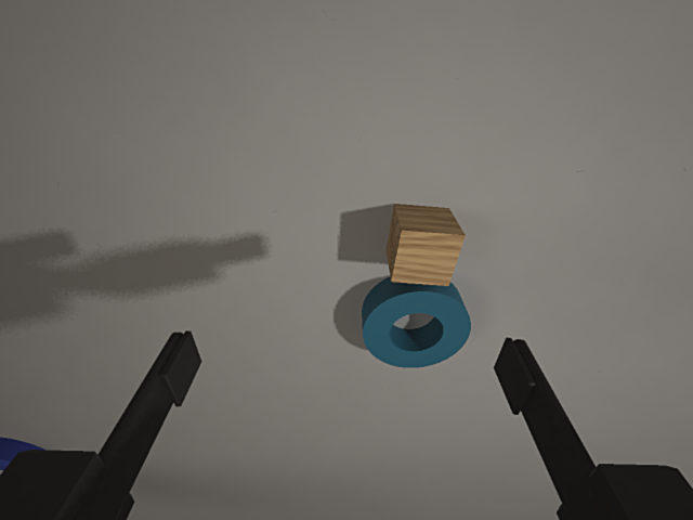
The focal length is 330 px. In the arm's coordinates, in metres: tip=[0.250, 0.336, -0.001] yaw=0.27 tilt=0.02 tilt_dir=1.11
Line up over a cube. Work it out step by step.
Cube: pixel (423, 245)
Spot straight below the gripper: (348, 211)
Offset right in the picture ≈ 0.035 m
Offset up in the picture ≈ -0.002 m
Picture right, in the arm's axes = (cos(yaw), sin(yaw)) = (cos(0.27), sin(0.27)) = (0.964, 0.267)
Picture up, in the arm's axes = (-sin(yaw), cos(yaw)) = (-0.267, 0.964)
Move = offset right × picture right + offset up × picture up = 0.035 × (0.964, 0.267) + (-0.002) × (-0.267, 0.964) = (0.034, 0.007) m
New position = tip + move = (0.250, 0.336) + (0.034, 0.007) = (0.284, 0.343) m
Distance to move = √(0.034² + 0.007²) = 0.035 m
Already lined up (within 0.02 m)? 0.035 ≥ 0.02, so no
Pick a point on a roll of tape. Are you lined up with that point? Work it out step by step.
Roll of tape: pixel (415, 340)
Spot straight below the gripper: (348, 211)
Offset right in the picture ≈ 0.044 m
Offset up in the picture ≈ -0.085 m
Picture right, in the arm's axes = (cos(yaw), sin(yaw)) = (cos(0.27), sin(0.27)) = (0.964, 0.267)
Picture up, in the arm's axes = (-sin(yaw), cos(yaw)) = (-0.267, 0.964)
Move = offset right × picture right + offset up × picture up = 0.044 × (0.964, 0.267) + (-0.085) × (-0.267, 0.964) = (0.065, -0.070) m
New position = tip + move = (0.250, 0.336) + (0.065, -0.070) = (0.315, 0.266) m
Distance to move = √(0.065² + (-0.070)²) = 0.096 m
Lined up (within 0.02 m)? 0.096 ≥ 0.02, so no
